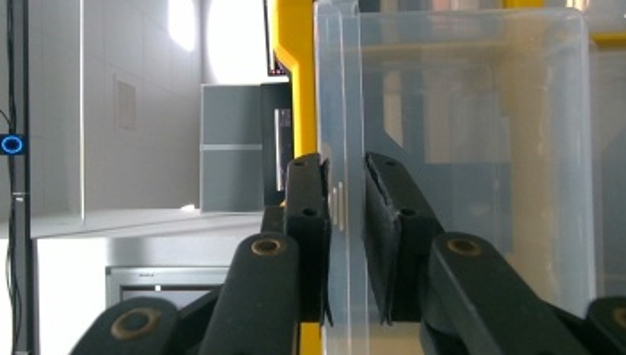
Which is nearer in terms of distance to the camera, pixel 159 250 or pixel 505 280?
pixel 505 280

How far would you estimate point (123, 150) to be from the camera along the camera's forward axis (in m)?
2.65

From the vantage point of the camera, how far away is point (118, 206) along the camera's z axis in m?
2.55

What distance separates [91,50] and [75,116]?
0.48 m

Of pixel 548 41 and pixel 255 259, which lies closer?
pixel 255 259

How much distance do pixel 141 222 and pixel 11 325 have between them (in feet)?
2.00

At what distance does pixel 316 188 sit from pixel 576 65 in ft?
0.23

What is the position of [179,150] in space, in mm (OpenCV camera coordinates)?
(-1142, -229, 3248)

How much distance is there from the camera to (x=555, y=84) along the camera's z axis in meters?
0.10

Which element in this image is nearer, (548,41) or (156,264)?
(548,41)

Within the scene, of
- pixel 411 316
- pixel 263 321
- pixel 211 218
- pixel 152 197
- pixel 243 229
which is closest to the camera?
pixel 263 321

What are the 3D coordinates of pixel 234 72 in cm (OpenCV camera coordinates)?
(-73.9, -99.0, 356.9)

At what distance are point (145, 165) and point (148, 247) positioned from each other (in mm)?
1625

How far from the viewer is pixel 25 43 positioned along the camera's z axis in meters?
1.32

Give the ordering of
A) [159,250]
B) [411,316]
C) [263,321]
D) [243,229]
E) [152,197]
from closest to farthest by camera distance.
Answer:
[263,321] → [411,316] → [159,250] → [243,229] → [152,197]

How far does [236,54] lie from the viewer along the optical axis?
3.57m

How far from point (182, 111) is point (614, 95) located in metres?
3.47

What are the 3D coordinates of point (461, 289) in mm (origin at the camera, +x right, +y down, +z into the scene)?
(23, 18, 62)

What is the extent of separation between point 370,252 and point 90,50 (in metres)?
2.85

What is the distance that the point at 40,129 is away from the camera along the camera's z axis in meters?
2.04

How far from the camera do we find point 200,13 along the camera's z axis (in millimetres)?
3594

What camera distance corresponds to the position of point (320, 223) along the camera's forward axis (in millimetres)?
78

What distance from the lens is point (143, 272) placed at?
1400mm
